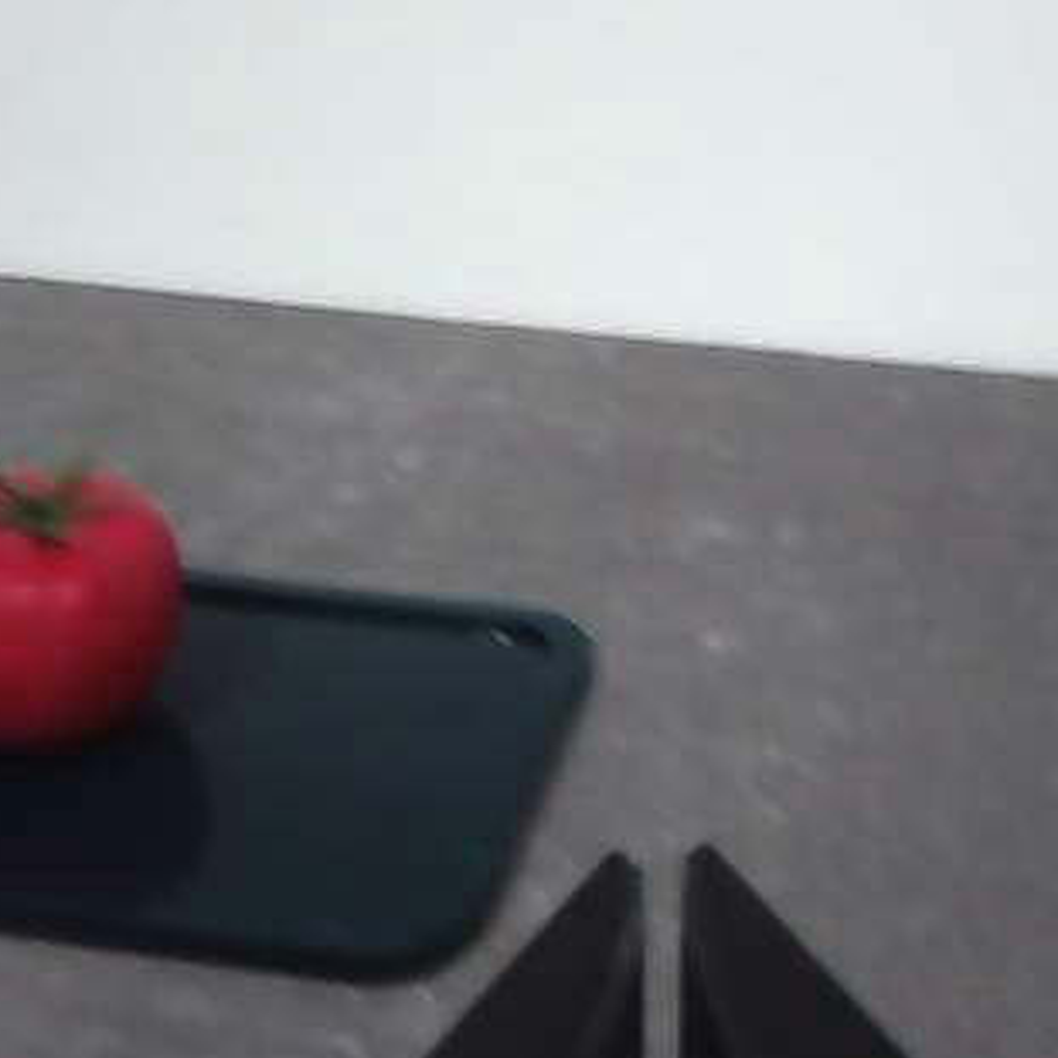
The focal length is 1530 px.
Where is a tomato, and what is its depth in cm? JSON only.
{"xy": [18, 597], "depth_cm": 38.9}
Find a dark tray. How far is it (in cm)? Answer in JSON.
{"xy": [321, 794], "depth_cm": 40.9}
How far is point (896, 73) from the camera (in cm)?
67.7
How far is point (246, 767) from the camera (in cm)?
41.8
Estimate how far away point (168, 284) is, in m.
0.774
